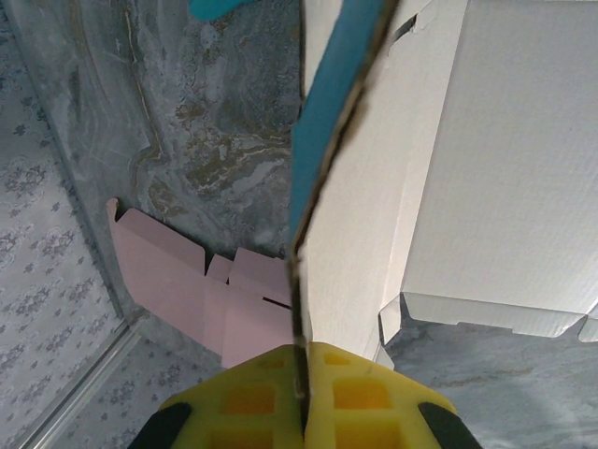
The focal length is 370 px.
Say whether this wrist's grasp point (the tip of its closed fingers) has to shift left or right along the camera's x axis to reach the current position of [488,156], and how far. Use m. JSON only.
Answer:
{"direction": "right", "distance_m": 0.102}

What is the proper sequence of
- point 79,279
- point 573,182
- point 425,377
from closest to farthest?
point 573,182, point 425,377, point 79,279

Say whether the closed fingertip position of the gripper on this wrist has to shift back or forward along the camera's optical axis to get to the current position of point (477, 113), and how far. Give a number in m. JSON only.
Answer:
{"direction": "forward", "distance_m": 0.093}

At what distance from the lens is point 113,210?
0.437 metres

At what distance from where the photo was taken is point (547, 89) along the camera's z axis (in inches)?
6.84

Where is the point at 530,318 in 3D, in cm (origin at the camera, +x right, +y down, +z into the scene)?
(16.9, 6.9, 26.6)

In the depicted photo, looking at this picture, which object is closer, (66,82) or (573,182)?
(573,182)

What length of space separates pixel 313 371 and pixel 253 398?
0.51 inches

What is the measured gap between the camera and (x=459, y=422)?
0.057 meters

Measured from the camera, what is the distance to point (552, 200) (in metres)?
0.206

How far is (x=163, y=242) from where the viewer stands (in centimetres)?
42.1

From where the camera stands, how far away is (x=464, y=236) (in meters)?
0.232

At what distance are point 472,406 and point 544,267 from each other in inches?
10.22

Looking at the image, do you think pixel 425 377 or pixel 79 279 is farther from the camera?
pixel 79 279

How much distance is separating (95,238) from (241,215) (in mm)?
312

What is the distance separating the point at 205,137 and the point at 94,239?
1.149ft

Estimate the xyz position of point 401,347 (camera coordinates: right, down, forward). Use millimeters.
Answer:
(110, 134, 397)

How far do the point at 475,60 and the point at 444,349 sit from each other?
0.292 meters

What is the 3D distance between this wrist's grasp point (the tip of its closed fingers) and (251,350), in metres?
0.435

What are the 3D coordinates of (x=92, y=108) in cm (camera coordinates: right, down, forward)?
(-19.9, -11.1, 34.6)

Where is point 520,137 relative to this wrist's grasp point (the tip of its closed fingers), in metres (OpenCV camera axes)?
(0.114, -0.081, 0.096)

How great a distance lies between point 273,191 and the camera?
0.323 m

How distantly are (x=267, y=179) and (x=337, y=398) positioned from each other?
258 mm

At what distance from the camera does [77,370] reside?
66.9 centimetres

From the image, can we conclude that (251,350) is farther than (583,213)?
Yes

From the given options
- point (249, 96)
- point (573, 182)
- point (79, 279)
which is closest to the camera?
point (573, 182)

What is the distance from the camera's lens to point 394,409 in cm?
6.1
